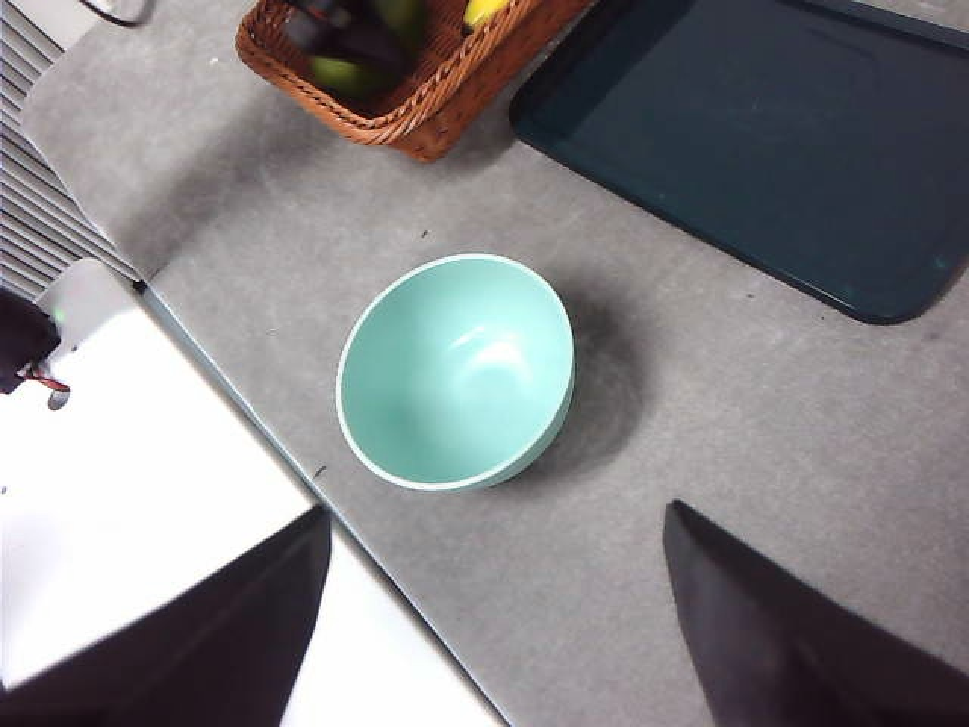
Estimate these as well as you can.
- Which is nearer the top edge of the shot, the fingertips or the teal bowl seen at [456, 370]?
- The teal bowl seen at [456, 370].
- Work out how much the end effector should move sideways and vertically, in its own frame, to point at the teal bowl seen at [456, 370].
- 2.2cm left; 6.8cm down.
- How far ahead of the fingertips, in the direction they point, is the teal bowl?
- 24.4cm.
